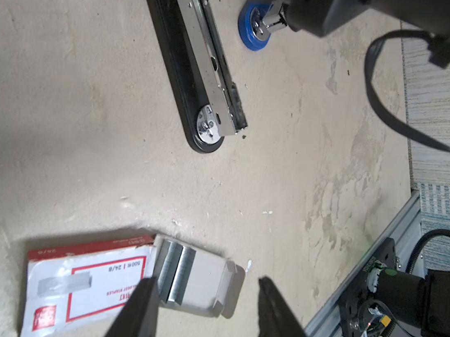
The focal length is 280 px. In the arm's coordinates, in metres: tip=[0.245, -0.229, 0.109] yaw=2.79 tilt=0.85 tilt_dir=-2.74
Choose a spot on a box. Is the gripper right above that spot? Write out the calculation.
Box: at (83, 280)
Going straight down, the gripper lands at: (108, 240)
Gap right in the image ≈ -0.014 m
Gap up in the image ≈ -0.017 m
Image right, in the arm's axes = (cos(yaw), sin(yaw)) = (cos(2.79), sin(2.79)) = (-0.939, 0.344)
Image up, in the arm's axes = (-sin(yaw), cos(yaw)) = (-0.344, -0.939)
Move = gap right × image right + gap up × image up = -0.014 × (-0.939, 0.344) + (-0.017) × (-0.344, -0.939) = (0.019, 0.011) m
New position = tip + move = (0.245, -0.229) + (0.019, 0.011) = (0.264, -0.218) m
Distance to move = √(0.019² + 0.011²) = 0.022 m
Lined up (within 0.02 m)? 0.022 ≥ 0.02, so no
